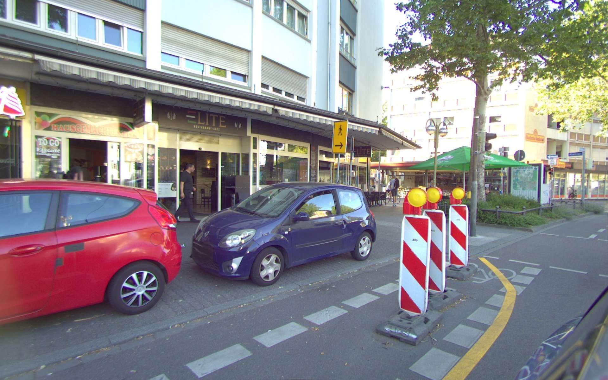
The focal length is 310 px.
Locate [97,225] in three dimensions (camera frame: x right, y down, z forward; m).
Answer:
(-2.13, 0.39, 3.30)

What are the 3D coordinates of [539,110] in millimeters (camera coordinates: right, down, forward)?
(19122, -5794, 25108)

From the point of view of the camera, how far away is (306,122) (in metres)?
12.2

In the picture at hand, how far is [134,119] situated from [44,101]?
1908mm

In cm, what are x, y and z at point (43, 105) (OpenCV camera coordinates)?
(-603, -184, 739)

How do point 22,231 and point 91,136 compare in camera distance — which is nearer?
point 22,231

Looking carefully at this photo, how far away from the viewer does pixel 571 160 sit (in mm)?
28933

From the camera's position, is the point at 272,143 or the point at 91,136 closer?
the point at 91,136

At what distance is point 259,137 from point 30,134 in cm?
636

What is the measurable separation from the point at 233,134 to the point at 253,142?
2.58 feet

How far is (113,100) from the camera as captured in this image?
8353mm

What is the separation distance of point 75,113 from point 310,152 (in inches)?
340

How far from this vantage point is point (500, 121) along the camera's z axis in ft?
98.5

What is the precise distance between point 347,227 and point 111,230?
3743 mm

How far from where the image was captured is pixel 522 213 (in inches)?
427

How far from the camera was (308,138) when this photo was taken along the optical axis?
45.6 feet

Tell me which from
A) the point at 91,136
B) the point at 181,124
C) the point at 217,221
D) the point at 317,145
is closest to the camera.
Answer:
the point at 217,221

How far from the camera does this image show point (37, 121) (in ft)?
24.0

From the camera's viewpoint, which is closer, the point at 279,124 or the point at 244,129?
the point at 244,129

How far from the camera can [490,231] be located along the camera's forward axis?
31.5ft

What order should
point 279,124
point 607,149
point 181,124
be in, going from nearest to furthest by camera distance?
point 181,124 < point 279,124 < point 607,149

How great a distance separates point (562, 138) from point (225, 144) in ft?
127

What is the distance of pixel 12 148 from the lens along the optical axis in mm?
8290
